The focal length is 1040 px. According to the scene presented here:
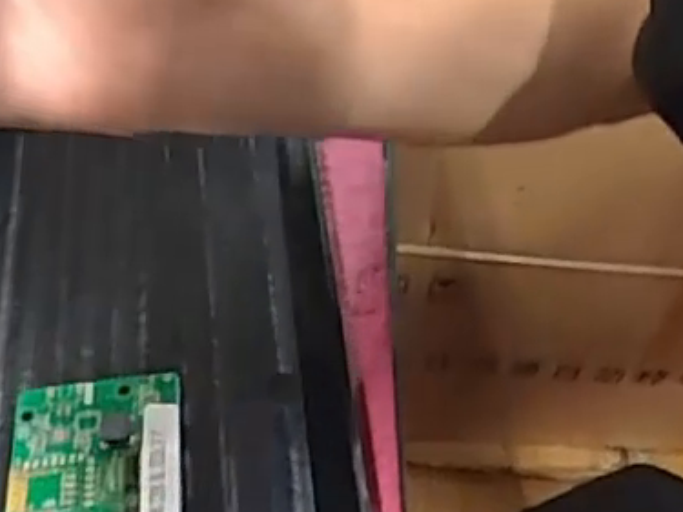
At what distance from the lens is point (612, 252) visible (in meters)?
0.691

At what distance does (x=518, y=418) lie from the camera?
874mm

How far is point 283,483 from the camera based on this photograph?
0.305 metres

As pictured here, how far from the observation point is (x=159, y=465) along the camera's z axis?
0.303 m

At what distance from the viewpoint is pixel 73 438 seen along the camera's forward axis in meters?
0.309

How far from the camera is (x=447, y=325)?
0.777 meters

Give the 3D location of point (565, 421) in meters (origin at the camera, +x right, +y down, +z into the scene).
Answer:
(0.189, 0.138, 0.875)

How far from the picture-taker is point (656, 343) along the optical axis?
780 mm

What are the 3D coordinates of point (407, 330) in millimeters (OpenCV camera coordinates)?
(50, 55, 784)

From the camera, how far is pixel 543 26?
0.303 metres

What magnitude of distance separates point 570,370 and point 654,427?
117 millimetres

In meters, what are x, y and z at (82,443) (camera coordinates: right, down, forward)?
(-0.074, 0.054, 0.308)

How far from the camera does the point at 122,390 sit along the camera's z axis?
0.318 meters

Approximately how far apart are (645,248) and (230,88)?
1.718 ft

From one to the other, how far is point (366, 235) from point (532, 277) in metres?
0.374
